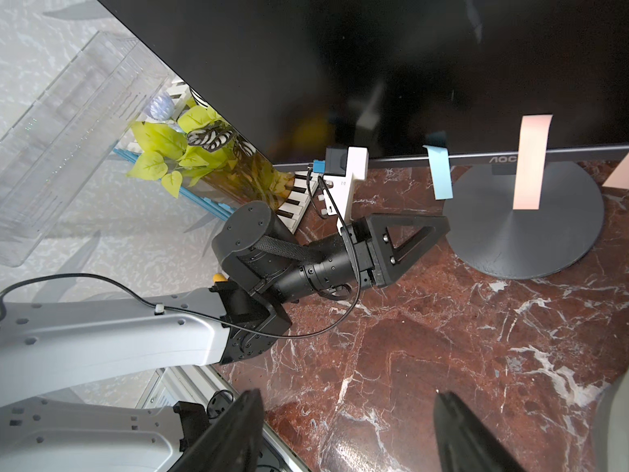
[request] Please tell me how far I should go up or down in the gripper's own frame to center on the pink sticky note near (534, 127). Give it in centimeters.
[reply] 6.9 centimeters up.
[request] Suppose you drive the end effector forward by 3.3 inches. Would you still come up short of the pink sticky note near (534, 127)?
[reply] Yes.
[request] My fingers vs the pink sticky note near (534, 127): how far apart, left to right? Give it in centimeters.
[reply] 14.9 centimeters right.
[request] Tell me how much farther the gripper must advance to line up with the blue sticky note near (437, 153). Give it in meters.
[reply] Approximately 0.228 meters.
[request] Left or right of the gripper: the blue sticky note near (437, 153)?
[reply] Right.
